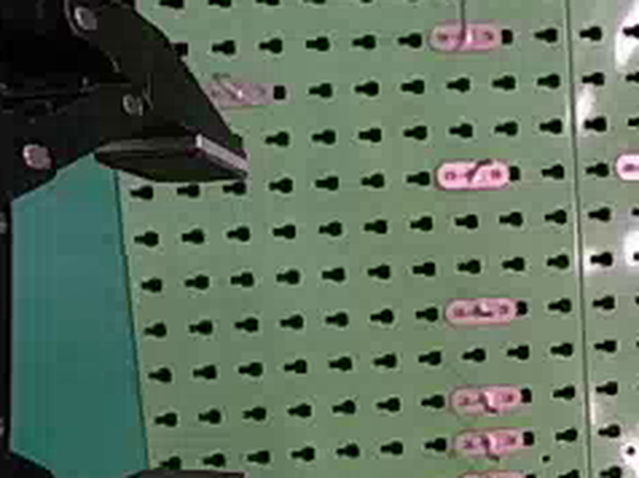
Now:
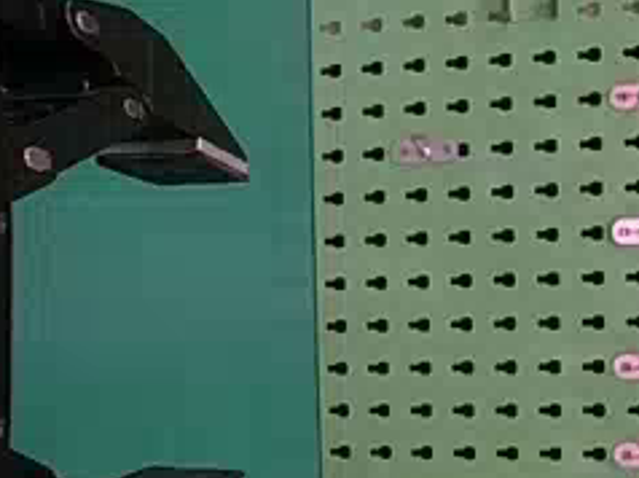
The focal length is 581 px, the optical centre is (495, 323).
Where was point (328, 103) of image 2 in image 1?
hidden
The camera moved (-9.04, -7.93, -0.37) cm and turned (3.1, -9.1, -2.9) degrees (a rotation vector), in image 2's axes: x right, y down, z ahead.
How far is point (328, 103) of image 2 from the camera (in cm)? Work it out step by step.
Match in image 1: hidden, so can't triangulate
Depth by eye ≈ 73.1 cm
